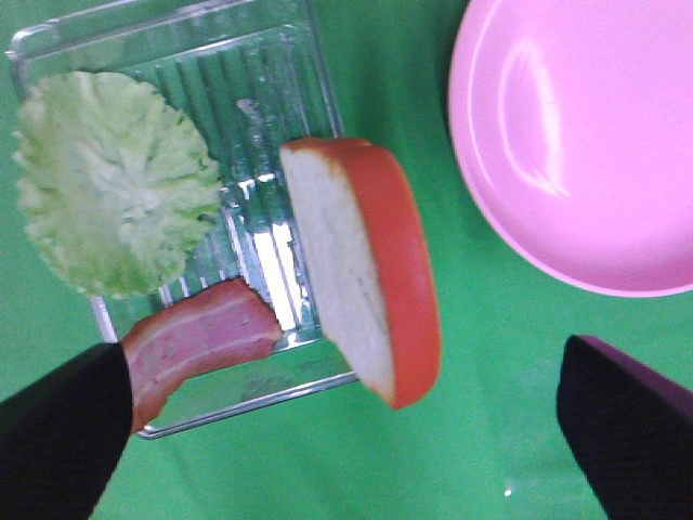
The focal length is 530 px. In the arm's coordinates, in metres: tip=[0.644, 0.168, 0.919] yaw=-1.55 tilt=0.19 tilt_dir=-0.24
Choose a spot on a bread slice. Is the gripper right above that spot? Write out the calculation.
Bread slice: pixel (352, 199)
Going straight down, the gripper lands at: (327, 266)
Gap right in the picture ~ 0.006 m
Gap up in the picture ~ 0.033 m
Picture right, in the arm's axes = (cos(yaw), sin(yaw)) = (cos(-1.55), sin(-1.55)) = (0.021, -1.000)
Picture up, in the arm's axes = (-sin(yaw), cos(yaw)) = (1.000, 0.021)
Move = gap right * picture right + gap up * picture up = 0.006 * (0.021, -1.000) + 0.033 * (1.000, 0.021) = (0.033, -0.005) m
New position = tip + move = (0.644, 0.168) + (0.033, -0.005) = (0.677, 0.163) m
Length of the move = sqrt(0.033**2 + (-0.005)**2) = 0.033 m
Lined up (within 0.02 m)? 0.033 >= 0.02, so no
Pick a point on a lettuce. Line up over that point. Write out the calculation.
Lettuce: pixel (119, 184)
Going straight down, the gripper lands at: (327, 266)
Gap right in the picture ~ -0.105 m
Gap up in the picture ~ 0.025 m
Picture right, in the arm's axes = (cos(yaw), sin(yaw)) = (cos(-1.55), sin(-1.55)) = (0.021, -1.000)
Picture up, in the arm's axes = (-sin(yaw), cos(yaw)) = (1.000, 0.021)
Move = gap right * picture right + gap up * picture up = -0.105 * (0.021, -1.000) + 0.025 * (1.000, 0.021) = (0.023, 0.106) m
New position = tip + move = (0.644, 0.168) + (0.023, 0.106) = (0.667, 0.274) m
Length of the move = sqrt(0.023**2 + 0.106**2) = 0.108 m
Lined up already (within 0.02 m)? 0.108 >= 0.02, so no
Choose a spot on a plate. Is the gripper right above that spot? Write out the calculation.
Plate: pixel (571, 92)
Going straight down, the gripper lands at: (327, 266)
Gap right in the picture ~ 0.133 m
Gap up in the picture ~ 0.079 m
Picture right, in the arm's axes = (cos(yaw), sin(yaw)) = (cos(-1.55), sin(-1.55)) = (0.021, -1.000)
Picture up, in the arm's axes = (-sin(yaw), cos(yaw)) = (1.000, 0.021)
Move = gap right * picture right + gap up * picture up = 0.133 * (0.021, -1.000) + 0.079 * (1.000, 0.021) = (0.082, -0.131) m
New position = tip + move = (0.644, 0.168) + (0.082, -0.131) = (0.726, 0.037) m
Length of the move = sqrt(0.082**2 + (-0.131)**2) = 0.155 m
Lined up (within 0.02 m)? 0.155 >= 0.02, so no
